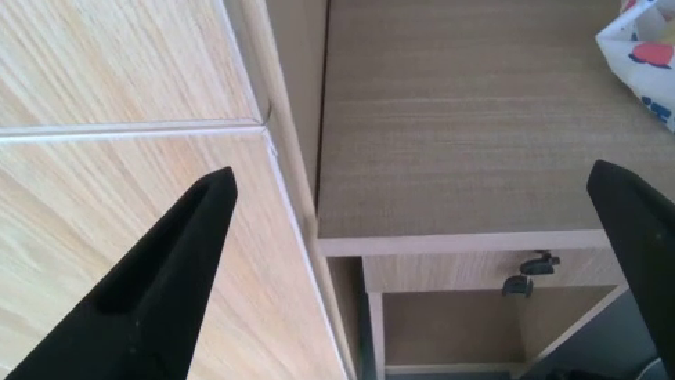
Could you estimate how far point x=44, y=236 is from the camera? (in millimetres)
331 millimetres
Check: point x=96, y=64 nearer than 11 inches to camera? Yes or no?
yes
